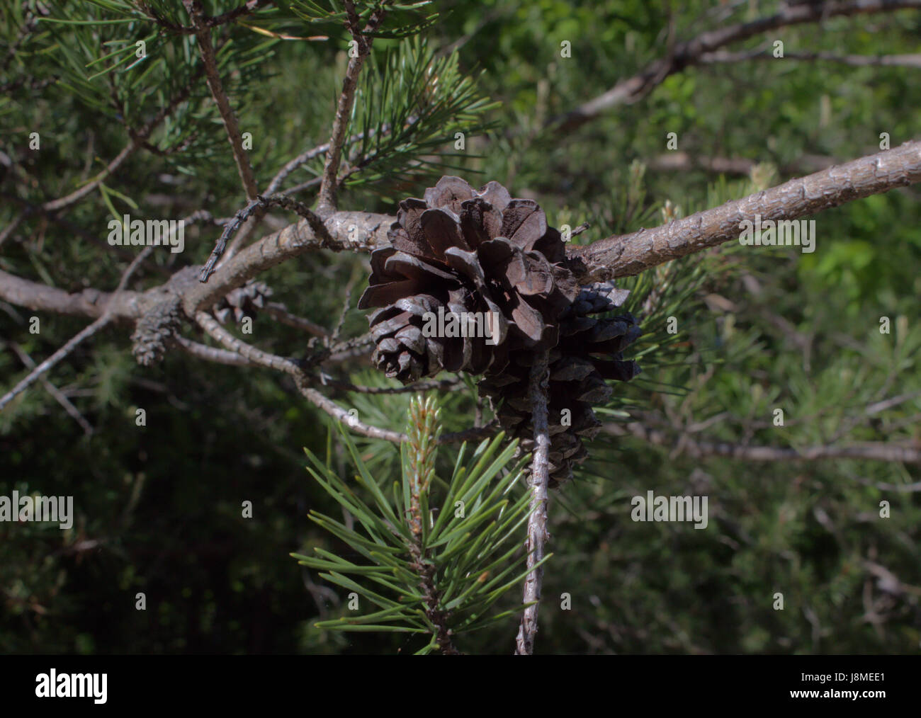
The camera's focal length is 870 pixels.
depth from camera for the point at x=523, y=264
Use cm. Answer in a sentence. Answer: The image puts the point at x=523, y=264 at a depth of 20.3 centimeters.
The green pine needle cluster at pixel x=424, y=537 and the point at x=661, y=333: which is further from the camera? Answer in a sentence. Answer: Seen from the camera, of the green pine needle cluster at pixel x=424, y=537 and the point at x=661, y=333 the further one is the point at x=661, y=333.
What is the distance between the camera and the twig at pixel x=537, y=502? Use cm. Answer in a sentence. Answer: Measured from the camera, the twig at pixel x=537, y=502 is 18.6 centimeters away.
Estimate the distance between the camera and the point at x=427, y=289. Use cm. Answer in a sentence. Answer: The image puts the point at x=427, y=289 at a depth of 21.6 centimeters.
